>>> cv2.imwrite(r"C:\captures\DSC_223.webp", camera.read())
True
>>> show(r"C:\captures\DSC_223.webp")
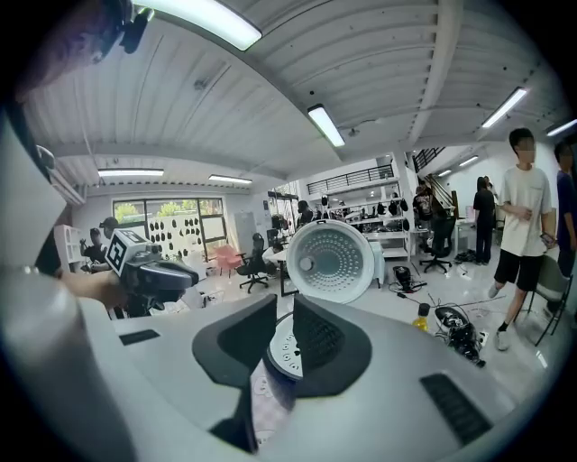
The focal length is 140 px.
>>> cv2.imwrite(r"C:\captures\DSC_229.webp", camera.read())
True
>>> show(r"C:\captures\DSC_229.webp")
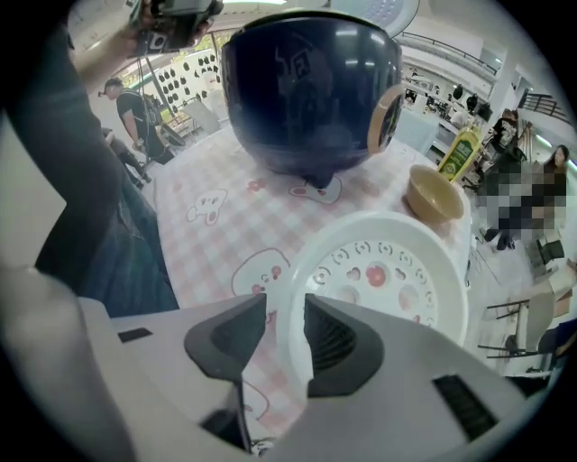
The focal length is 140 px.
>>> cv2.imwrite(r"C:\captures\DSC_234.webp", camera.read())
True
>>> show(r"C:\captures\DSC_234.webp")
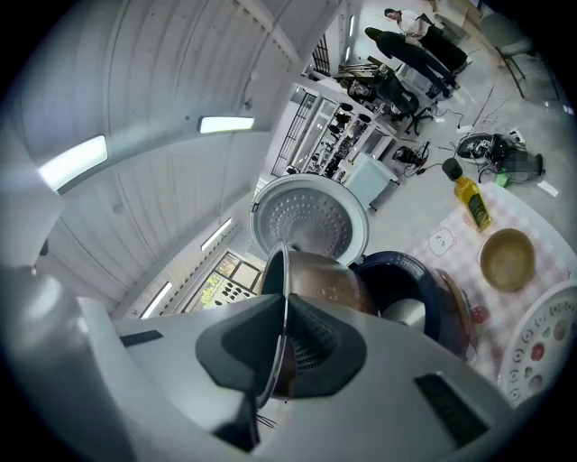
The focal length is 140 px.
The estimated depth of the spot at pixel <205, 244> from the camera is 2.80 m.
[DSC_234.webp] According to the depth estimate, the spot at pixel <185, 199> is 2.01 m from the camera.
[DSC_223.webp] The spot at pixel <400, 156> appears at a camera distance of 2.50 m.
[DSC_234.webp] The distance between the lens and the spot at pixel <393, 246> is 1.28 m.
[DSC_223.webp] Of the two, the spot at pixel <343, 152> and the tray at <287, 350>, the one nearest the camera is the tray at <287, 350>.
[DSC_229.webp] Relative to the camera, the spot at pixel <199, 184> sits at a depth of 0.27 m.
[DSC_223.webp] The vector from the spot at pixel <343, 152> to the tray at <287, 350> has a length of 3.90 m.
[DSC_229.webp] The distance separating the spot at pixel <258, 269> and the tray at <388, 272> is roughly 0.17 m.
